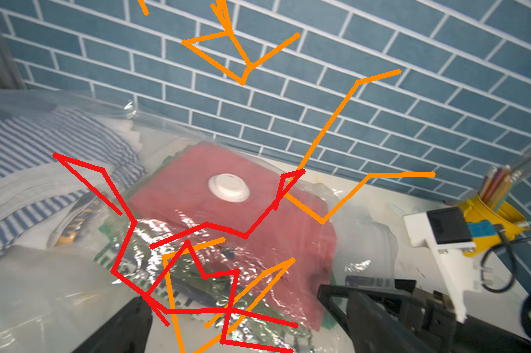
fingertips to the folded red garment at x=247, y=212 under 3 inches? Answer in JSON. {"result": false}
